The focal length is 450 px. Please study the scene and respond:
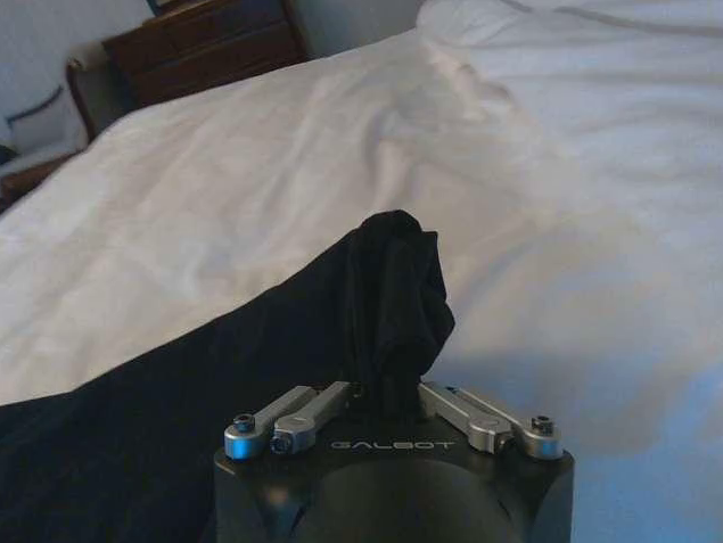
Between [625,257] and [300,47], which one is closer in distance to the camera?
[625,257]

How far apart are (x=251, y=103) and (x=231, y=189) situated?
1.765 feet

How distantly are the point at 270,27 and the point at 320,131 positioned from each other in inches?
93.05

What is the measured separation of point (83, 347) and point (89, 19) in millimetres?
3484

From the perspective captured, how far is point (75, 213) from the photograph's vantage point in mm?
792

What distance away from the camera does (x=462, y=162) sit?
1.774 ft

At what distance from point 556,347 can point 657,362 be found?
5.5 cm

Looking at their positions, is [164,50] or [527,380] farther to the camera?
[164,50]

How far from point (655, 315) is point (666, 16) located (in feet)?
1.297

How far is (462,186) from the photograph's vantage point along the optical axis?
0.493 m

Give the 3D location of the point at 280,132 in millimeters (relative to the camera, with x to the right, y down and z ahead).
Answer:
(-147, -252, 808)

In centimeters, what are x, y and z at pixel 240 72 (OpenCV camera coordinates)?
(-75.6, -125.0, 278.3)

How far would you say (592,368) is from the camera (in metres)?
0.268

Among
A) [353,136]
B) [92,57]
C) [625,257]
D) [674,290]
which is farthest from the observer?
[92,57]

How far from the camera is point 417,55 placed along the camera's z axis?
1.051m

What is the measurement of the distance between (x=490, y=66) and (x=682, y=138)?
413 mm

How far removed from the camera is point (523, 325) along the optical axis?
1.010 feet

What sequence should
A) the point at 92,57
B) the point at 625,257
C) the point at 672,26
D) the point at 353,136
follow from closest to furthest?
1. the point at 625,257
2. the point at 672,26
3. the point at 353,136
4. the point at 92,57

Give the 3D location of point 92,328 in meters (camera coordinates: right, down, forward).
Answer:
(-0.297, 0.063, 0.485)

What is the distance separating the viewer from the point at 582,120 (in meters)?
0.426

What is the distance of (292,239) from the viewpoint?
504mm

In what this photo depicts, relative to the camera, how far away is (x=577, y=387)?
0.264m

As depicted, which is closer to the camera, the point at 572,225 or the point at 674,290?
the point at 674,290
